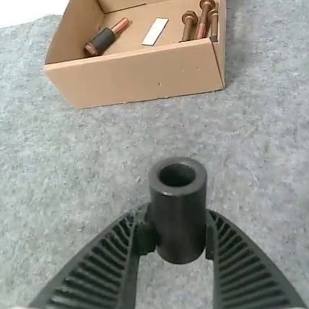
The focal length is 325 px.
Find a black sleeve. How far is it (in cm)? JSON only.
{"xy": [177, 206], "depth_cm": 11.2}
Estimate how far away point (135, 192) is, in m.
0.318
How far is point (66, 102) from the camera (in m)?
0.408
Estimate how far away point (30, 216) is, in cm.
33.4
